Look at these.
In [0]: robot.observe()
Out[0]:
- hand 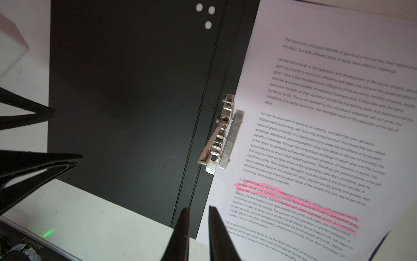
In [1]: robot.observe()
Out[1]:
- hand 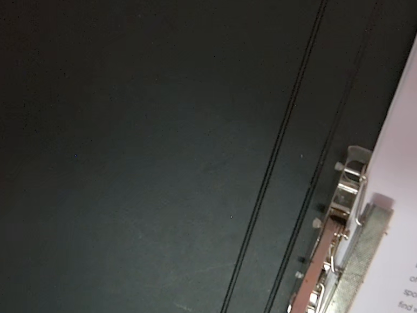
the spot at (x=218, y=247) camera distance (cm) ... 17
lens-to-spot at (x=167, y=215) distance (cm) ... 17
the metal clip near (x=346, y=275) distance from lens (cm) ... 15
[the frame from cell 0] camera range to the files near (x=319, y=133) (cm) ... 19
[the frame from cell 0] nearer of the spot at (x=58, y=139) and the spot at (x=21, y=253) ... spot at (x=58, y=139)
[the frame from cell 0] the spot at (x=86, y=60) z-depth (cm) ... 20
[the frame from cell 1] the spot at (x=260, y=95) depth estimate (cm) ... 15
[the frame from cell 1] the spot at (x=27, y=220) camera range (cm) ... 20
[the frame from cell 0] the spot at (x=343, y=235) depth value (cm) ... 21
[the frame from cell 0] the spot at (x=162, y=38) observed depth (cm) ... 19
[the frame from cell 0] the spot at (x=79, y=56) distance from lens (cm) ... 20
